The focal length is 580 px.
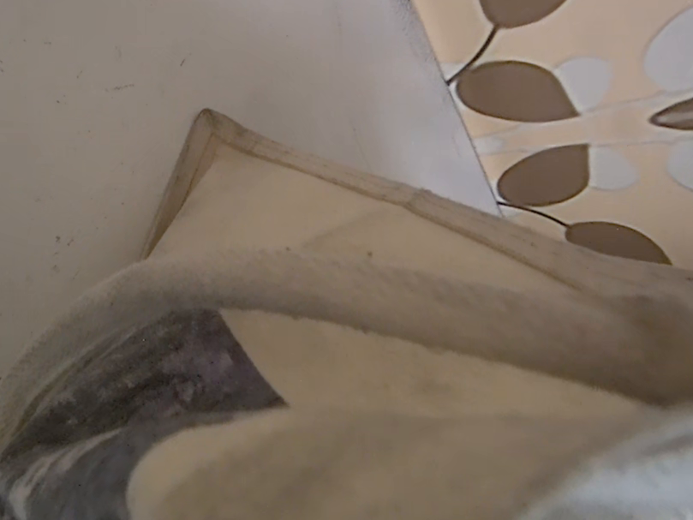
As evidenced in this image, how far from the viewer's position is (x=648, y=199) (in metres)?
0.67

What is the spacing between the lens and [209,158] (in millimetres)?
325

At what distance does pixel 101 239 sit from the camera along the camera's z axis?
265 mm

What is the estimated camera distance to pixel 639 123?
606 mm

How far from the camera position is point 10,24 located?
8.79 inches

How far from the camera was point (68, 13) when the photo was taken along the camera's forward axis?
248 millimetres

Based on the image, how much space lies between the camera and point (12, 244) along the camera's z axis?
22.4cm

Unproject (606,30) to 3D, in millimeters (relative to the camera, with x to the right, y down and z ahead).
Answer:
(195, -173, 546)

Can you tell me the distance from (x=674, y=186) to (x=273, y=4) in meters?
0.44

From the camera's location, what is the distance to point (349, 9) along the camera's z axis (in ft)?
1.48

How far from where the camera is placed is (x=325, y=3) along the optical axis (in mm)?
425

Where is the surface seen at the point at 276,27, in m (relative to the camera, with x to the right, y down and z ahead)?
(-0.048, -0.143, 0.380)

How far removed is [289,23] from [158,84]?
12.7cm

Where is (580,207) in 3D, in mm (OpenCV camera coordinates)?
(225, -51, 699)
